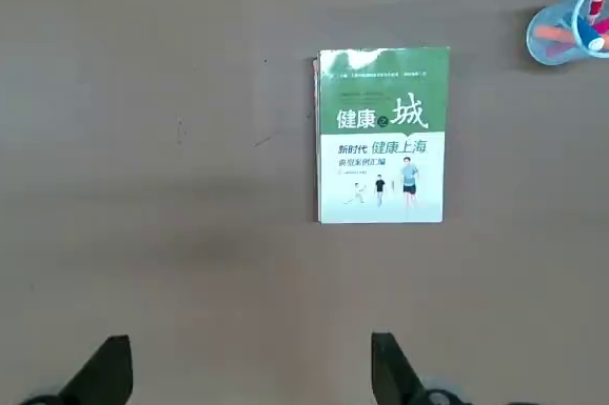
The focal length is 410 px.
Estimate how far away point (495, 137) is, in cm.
60.3
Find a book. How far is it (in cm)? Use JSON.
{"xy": [382, 99], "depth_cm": 55.6}
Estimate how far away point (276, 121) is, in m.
0.605
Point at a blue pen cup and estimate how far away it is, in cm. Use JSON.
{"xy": [567, 15], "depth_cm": 51.0}
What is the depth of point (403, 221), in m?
0.586
